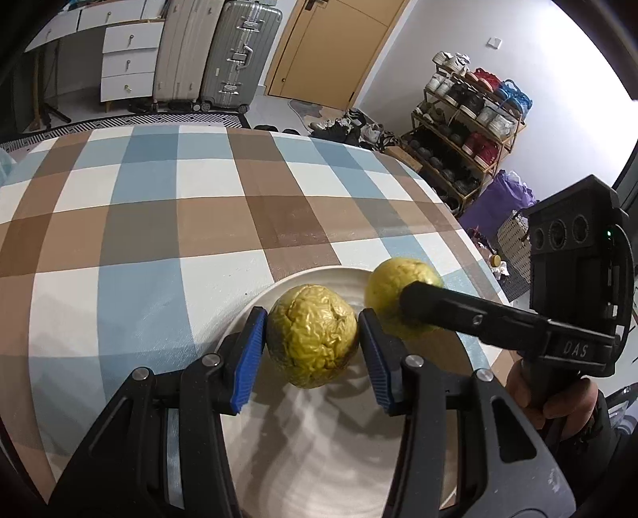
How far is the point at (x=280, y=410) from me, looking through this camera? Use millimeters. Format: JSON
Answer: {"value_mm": 123}
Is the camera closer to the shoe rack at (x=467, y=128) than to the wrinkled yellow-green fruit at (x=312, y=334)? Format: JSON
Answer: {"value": false}
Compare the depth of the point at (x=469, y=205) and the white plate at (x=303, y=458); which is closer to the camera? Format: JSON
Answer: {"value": "white plate at (x=303, y=458)"}
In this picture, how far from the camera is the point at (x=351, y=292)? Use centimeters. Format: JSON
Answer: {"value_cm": 19.4}
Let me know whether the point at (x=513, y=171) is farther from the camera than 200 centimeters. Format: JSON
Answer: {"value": false}
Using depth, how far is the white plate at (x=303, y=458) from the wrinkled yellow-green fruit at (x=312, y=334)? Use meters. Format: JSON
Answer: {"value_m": 0.087}
